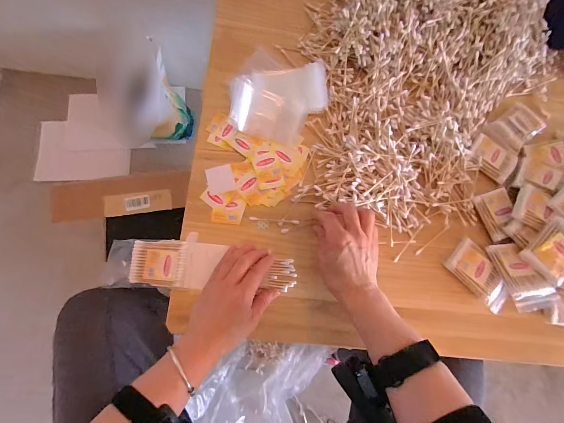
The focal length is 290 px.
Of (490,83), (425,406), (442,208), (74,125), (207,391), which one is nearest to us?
(425,406)

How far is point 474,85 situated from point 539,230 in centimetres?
26.3

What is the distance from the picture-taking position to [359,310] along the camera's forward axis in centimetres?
34.9

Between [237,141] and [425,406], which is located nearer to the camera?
[425,406]

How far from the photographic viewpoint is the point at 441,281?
466 millimetres

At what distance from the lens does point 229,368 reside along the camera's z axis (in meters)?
0.823

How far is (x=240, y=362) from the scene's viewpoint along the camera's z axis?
909 mm

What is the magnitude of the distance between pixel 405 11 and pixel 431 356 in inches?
20.74

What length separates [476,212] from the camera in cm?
49.1

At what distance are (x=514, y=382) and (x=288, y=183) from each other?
1145 mm

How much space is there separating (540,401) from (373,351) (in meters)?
1.118

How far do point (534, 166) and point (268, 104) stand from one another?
17.82 inches

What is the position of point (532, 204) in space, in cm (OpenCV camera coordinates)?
(37.6, -1.0, 45.4)

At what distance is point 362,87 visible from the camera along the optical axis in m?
0.510

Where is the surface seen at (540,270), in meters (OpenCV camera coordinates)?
(0.377, 0.087, 0.438)

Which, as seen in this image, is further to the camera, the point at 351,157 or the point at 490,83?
the point at 490,83

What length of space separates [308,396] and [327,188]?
0.777 meters

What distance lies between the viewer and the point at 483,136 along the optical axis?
51.6 cm

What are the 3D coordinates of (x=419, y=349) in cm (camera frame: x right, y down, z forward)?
(14.8, 15.0, 31.6)

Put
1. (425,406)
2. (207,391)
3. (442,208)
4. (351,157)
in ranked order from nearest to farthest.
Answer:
(425,406) → (351,157) → (442,208) → (207,391)

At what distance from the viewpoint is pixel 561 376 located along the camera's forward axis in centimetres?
99.7

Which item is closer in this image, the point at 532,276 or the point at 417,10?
the point at 532,276

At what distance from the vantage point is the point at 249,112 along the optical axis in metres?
0.464
